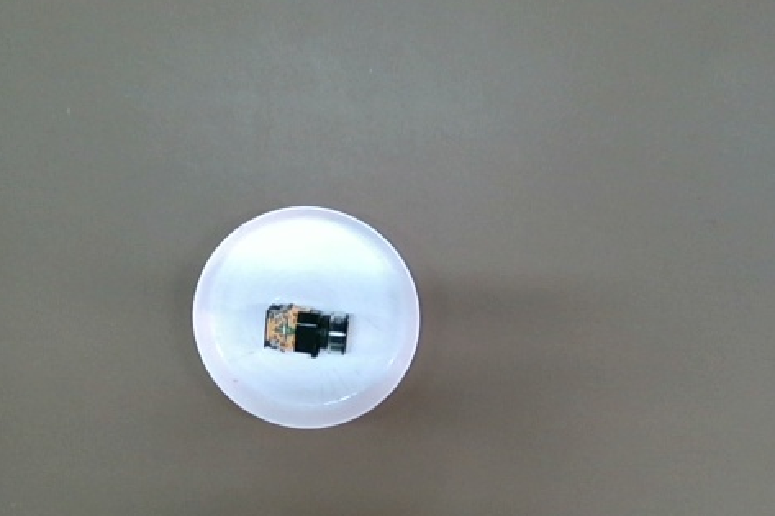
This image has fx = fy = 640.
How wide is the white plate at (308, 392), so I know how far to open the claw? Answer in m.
0.187 meters
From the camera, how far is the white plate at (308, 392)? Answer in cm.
54.7 centimeters
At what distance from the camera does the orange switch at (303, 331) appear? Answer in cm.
50.6 centimeters
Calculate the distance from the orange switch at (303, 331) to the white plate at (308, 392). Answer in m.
0.067 meters
